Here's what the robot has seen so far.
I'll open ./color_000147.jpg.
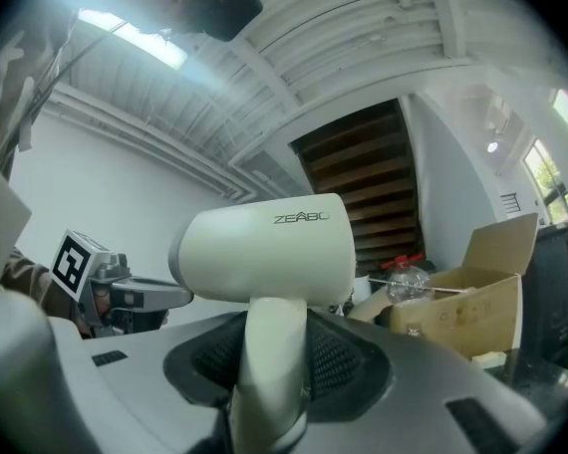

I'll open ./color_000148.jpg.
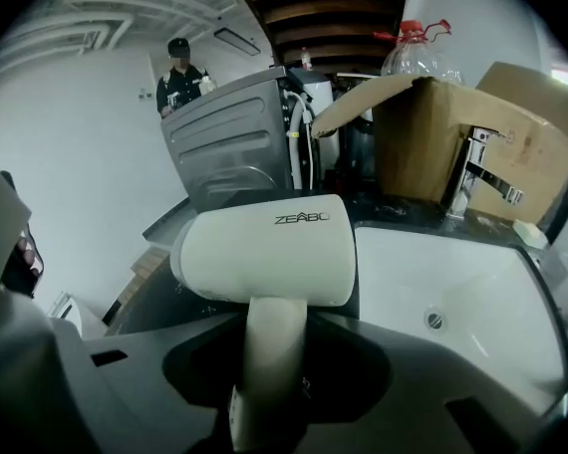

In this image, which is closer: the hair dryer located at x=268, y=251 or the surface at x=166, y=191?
The hair dryer located at x=268, y=251.
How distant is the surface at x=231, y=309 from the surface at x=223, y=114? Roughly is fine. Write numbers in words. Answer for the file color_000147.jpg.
Eight feet.
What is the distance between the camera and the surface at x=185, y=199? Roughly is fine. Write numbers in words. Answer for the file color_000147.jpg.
Six feet.
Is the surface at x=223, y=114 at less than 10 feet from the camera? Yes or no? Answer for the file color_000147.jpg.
Yes.
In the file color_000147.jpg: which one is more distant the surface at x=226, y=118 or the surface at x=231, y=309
The surface at x=231, y=309.
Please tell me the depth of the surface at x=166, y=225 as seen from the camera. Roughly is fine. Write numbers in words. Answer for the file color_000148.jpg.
Five feet.
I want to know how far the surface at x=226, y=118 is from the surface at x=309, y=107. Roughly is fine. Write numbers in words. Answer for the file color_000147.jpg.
Three feet.
